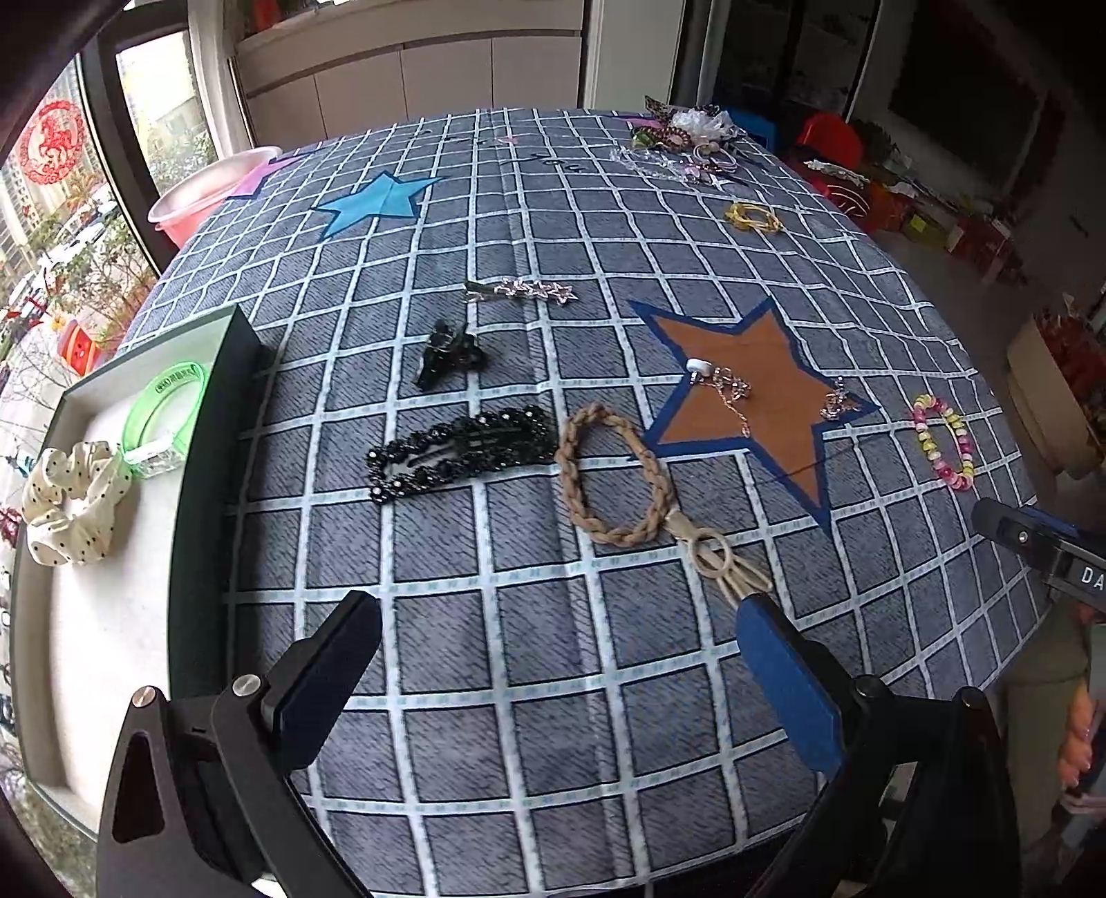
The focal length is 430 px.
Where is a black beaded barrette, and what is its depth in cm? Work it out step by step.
Pixel: (509, 438)
Endpoints: (370, 472), (551, 428)
Span in pixels = sqrt((551 - 370)^2 + (472 - 428)^2) = 186 px
Actual span: about 8.1 cm
Depth = focal length * actual span / span in pixels = 430 * 8.1 / 186 = 18.7 cm
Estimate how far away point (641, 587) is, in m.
0.16
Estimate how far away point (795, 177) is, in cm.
39.9
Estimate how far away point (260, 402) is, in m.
0.19
